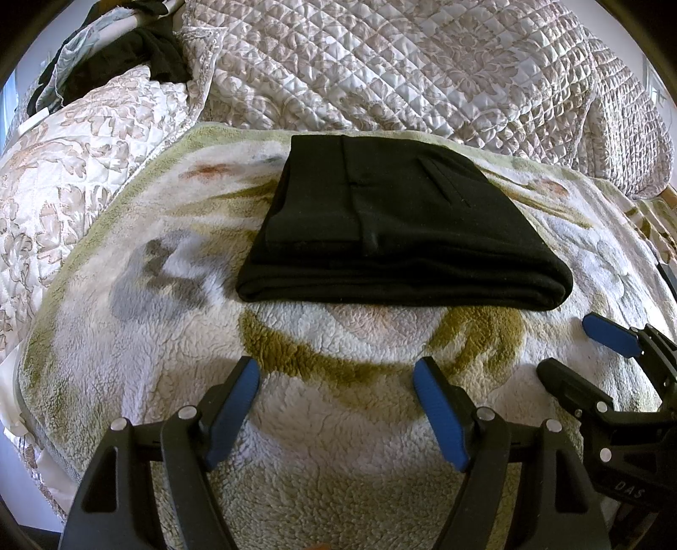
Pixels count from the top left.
**Need depth of the spot at pixel (204, 180) from the camera. (Unit: metres)**
0.231 metres

**How much distance separates the camera from the spot at pixel (546, 343) in metres?**
0.116 metres

**Which object has the greater depth, the spot at pixel (154, 351) or the spot at pixel (504, 100)?**
The spot at pixel (504, 100)

**is the spot at pixel (475, 239) further away than 0.2 metres from cam**
No

**Report the depth value at the spot at pixel (446, 408). (Unit: metres)**
0.074 metres

**Guess how far the spot at pixel (293, 376) is from the lens. (Unit: metres)**
0.112 metres

**distance the spot at pixel (293, 376) and the spot at pixel (546, 343)
(Unit: metres)**
0.146 metres

